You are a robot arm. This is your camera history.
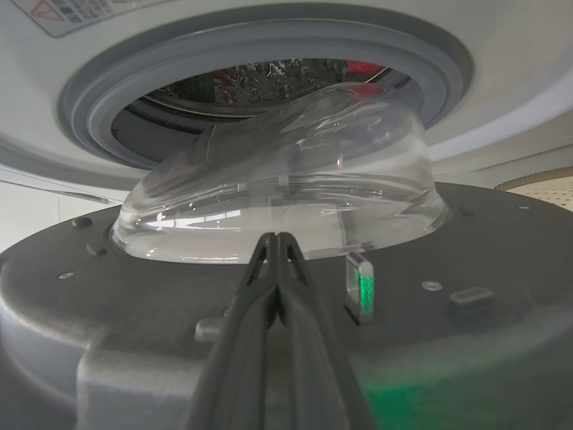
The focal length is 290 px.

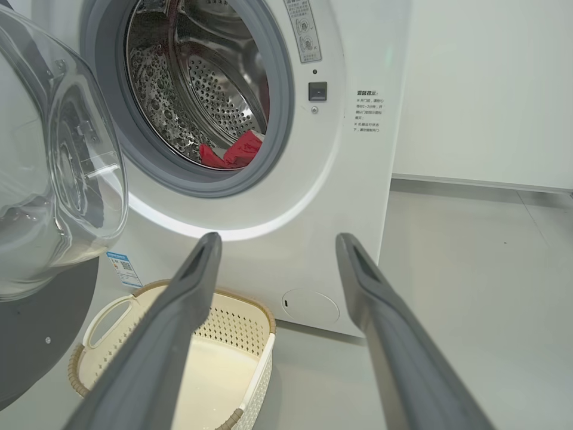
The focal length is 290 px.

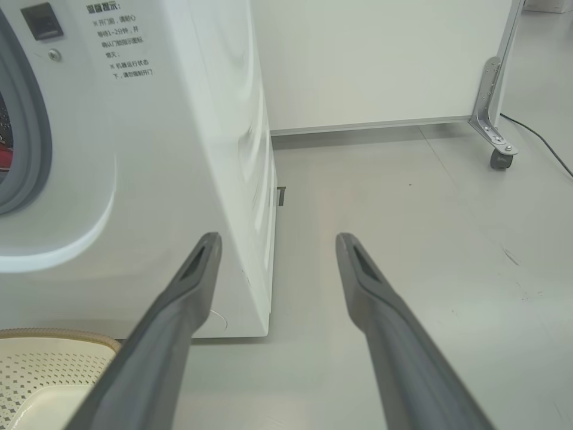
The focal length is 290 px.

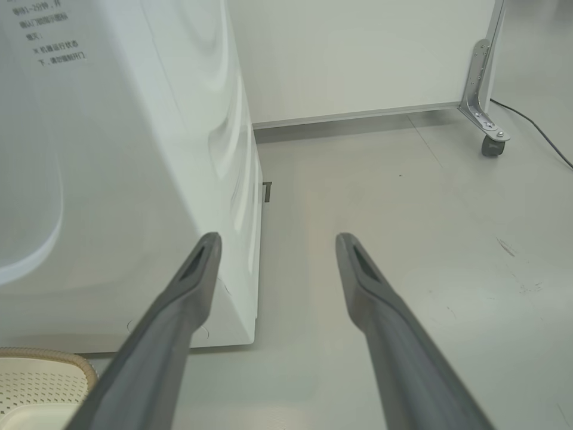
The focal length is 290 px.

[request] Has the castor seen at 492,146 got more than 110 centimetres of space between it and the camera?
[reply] no
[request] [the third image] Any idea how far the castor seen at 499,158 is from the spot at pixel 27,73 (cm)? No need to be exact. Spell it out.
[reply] ninety centimetres
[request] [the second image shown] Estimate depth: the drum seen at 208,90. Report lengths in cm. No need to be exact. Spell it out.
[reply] seventy-nine centimetres
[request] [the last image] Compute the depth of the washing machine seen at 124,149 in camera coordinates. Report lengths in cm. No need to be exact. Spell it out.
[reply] twenty-one centimetres
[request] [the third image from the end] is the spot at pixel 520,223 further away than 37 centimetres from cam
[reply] yes
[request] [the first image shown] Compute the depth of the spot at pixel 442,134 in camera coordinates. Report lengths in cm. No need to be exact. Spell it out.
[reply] thirty-one centimetres
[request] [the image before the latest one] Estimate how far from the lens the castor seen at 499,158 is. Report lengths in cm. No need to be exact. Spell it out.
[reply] seventy-five centimetres
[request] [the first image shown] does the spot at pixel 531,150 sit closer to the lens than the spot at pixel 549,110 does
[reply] no
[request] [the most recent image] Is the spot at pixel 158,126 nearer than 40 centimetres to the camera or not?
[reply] yes
